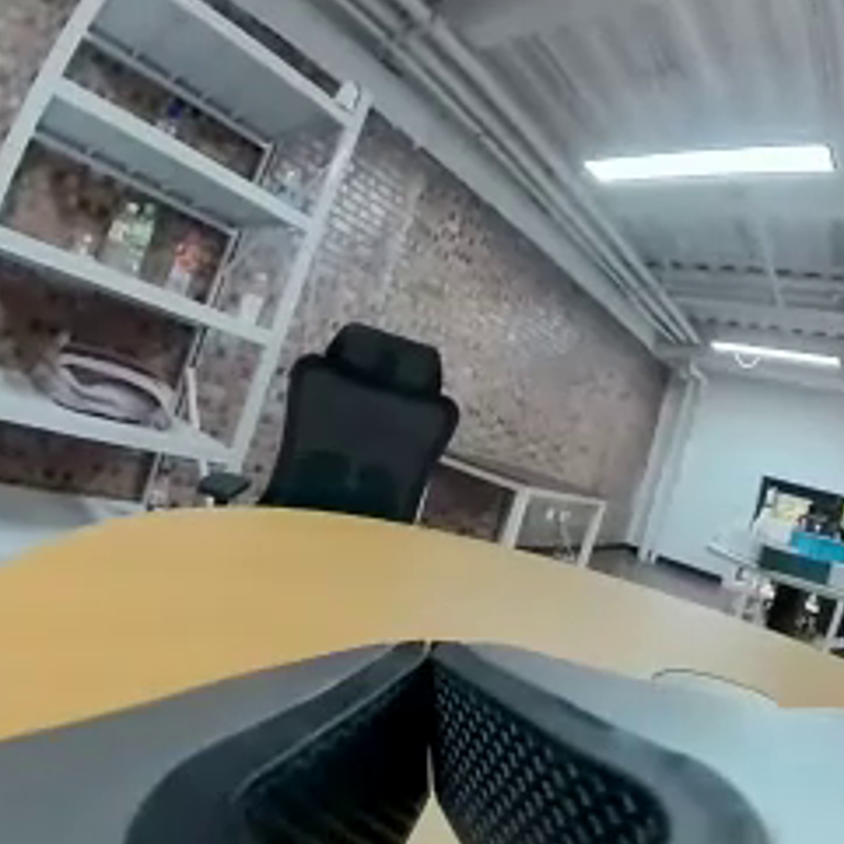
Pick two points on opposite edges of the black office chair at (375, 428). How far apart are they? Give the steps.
Real span ≈ 45.0 cm
Edges: (290, 408), (446, 446)
Apparent span = √((446 - 290)² + (446 - 408)²) = 161 px
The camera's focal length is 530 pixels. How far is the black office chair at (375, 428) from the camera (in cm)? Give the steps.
Distance = focal length · real span / apparent span = 530 · 45.0 / 161 = 148.1 cm
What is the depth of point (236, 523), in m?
0.555
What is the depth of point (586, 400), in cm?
459.7
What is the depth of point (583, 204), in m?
3.241
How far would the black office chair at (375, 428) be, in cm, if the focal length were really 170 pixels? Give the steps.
Distance = focal length · real span / apparent span = 170 · 45.0 / 161 = 47.5 cm
